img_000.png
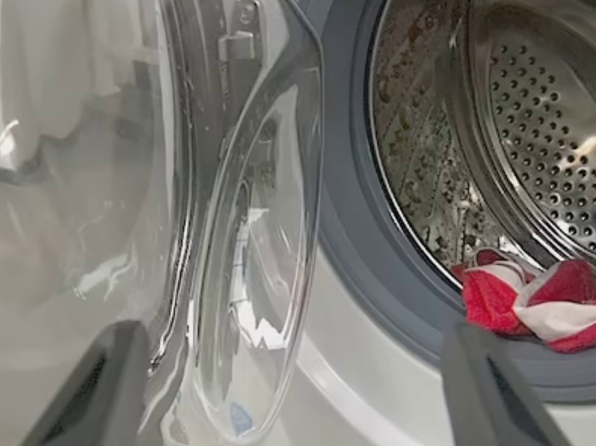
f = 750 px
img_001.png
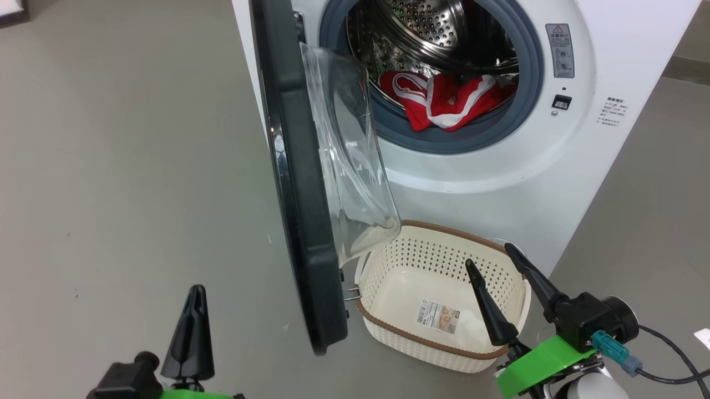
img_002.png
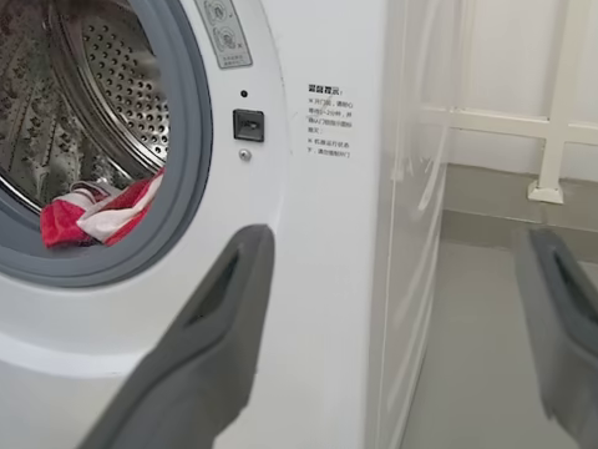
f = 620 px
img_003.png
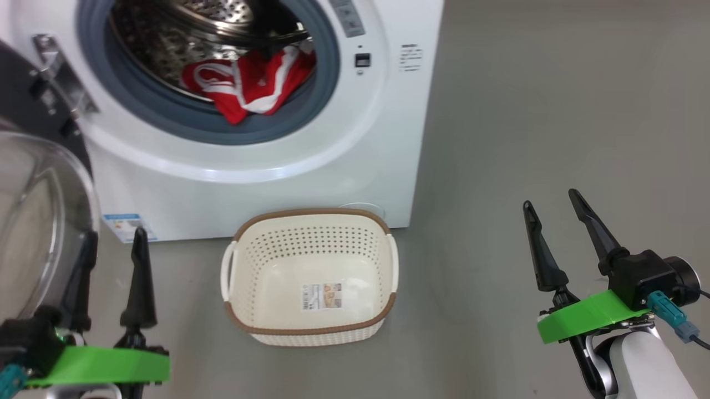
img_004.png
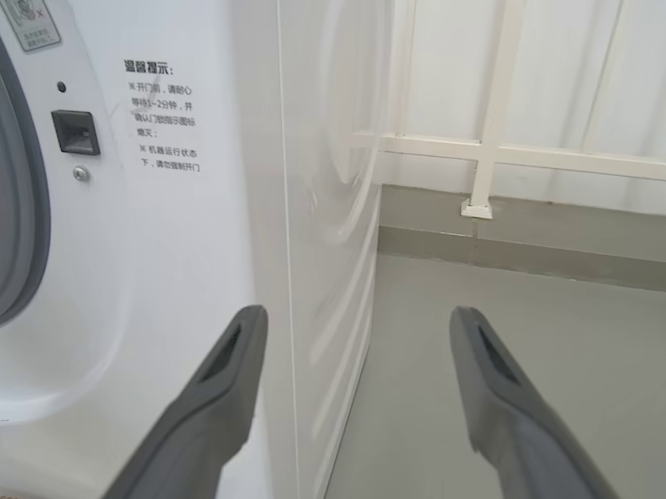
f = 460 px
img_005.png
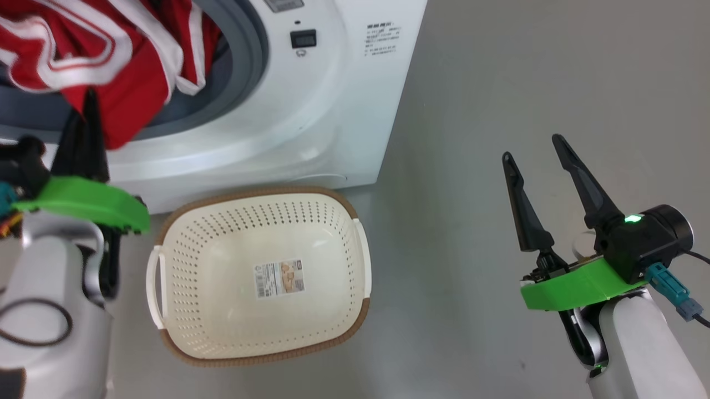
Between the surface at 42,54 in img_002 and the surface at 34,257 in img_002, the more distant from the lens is the surface at 42,54 in img_002.
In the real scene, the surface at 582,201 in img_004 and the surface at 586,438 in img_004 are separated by 76.1 centimeters, point to point.
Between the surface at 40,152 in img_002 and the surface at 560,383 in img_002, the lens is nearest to the surface at 560,383 in img_002.
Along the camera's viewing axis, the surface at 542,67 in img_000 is 80.7 centimeters out.
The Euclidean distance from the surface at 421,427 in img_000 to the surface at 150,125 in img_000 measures 33.7 centimeters.
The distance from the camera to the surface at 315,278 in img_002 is 45.0 centimeters.
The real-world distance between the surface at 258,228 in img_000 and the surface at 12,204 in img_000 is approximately 15.0 centimeters.
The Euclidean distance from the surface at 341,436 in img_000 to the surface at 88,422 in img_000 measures 51.8 centimeters.
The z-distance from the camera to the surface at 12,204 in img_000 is 25.1 centimeters.
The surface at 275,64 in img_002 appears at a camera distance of 41.0 centimeters.
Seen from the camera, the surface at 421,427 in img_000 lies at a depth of 54.1 centimeters.
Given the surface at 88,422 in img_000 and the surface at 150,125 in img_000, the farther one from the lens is the surface at 150,125 in img_000.
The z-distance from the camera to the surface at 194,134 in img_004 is 21.0 centimeters.
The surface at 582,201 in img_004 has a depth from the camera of 122.1 centimeters.
